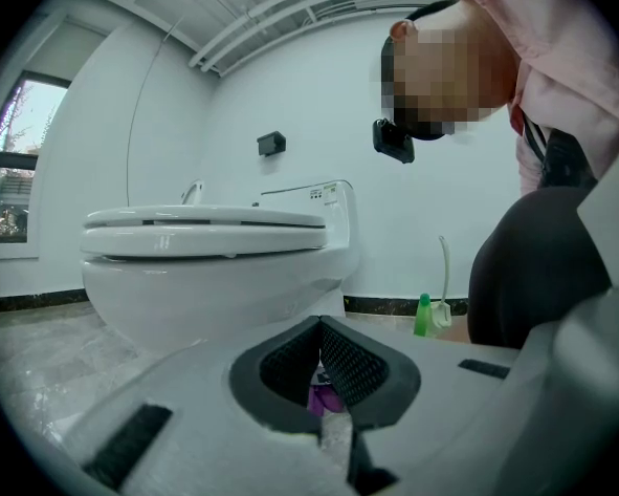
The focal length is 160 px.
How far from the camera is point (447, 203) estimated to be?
0.602 metres

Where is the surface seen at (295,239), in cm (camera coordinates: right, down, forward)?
(-1.9, -1.1, 21.3)

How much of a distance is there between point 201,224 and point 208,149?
72.86 inches

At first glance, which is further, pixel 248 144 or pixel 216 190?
pixel 216 190

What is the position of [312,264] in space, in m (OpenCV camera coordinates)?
(0.006, 0.030, 0.284)

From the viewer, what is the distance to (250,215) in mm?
156

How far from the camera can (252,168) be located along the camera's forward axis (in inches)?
42.42

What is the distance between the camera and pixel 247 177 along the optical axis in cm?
110.3

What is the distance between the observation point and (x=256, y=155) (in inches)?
41.82

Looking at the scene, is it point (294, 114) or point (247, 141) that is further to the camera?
point (247, 141)

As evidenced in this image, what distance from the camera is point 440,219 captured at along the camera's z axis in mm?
624

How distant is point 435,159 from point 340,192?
61.0 cm

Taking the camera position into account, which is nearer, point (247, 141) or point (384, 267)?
point (384, 267)

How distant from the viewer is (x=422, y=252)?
0.672 metres

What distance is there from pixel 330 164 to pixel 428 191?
554 millimetres

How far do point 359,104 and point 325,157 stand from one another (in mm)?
423

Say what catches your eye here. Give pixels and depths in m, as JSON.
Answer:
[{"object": "toilet", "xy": [213, 261], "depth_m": 0.136}]

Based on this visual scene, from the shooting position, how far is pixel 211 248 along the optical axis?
12.7 cm
